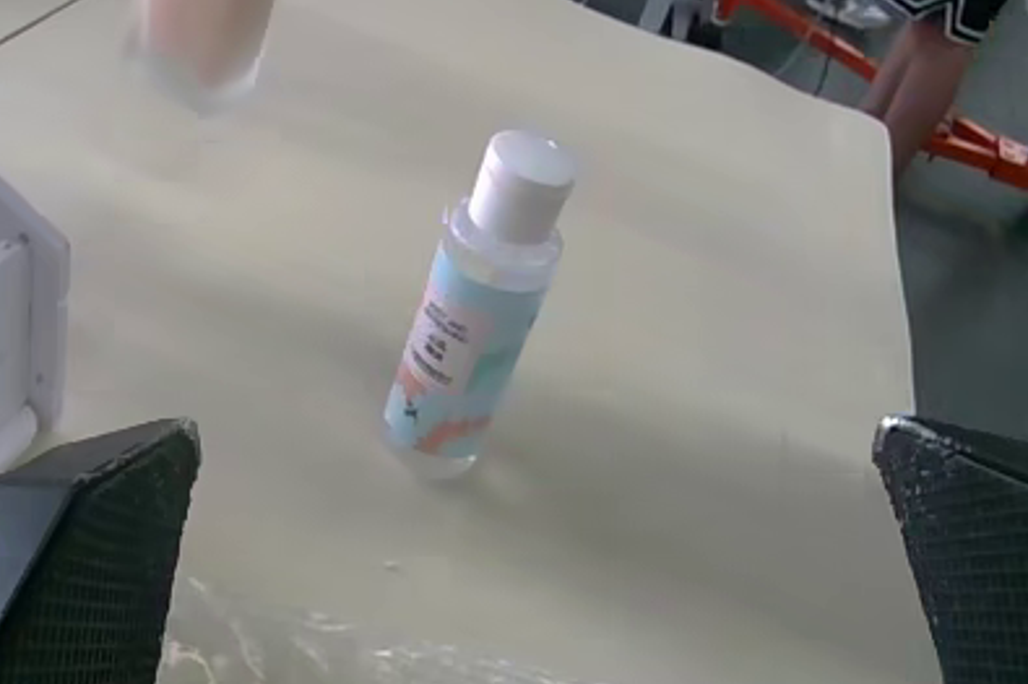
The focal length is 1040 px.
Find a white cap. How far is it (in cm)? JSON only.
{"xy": [527, 180], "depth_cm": 24.6}
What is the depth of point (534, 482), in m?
0.315
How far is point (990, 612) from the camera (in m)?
0.080
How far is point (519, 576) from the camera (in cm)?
28.6
